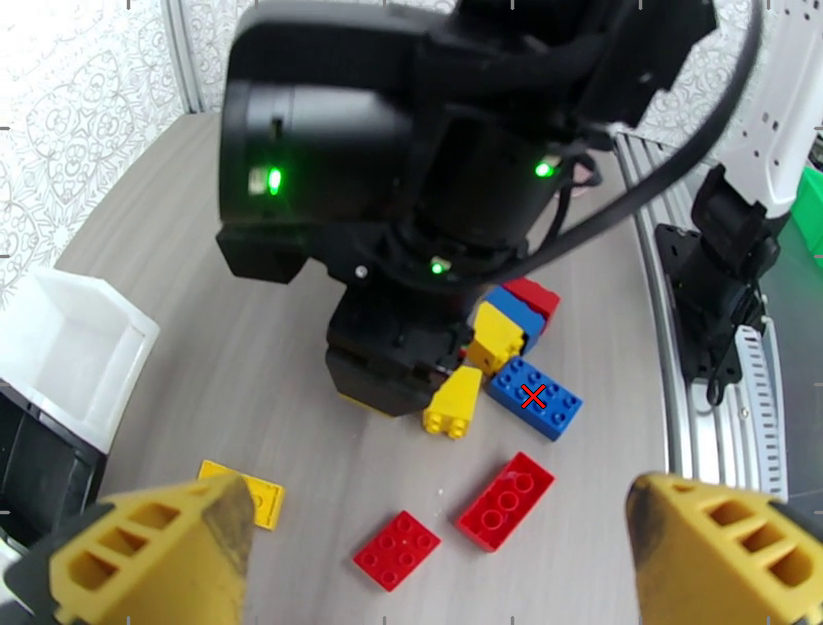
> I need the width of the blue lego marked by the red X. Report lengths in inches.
1.4
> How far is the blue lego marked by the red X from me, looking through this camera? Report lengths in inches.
11.5
